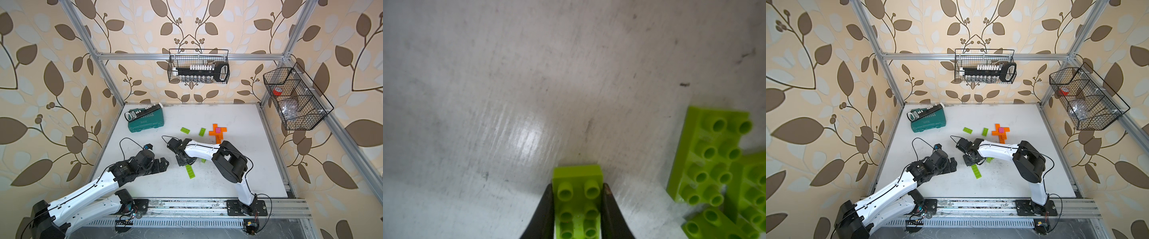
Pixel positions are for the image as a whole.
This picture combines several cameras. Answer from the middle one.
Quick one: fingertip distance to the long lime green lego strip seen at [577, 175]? approximately 0.019 m
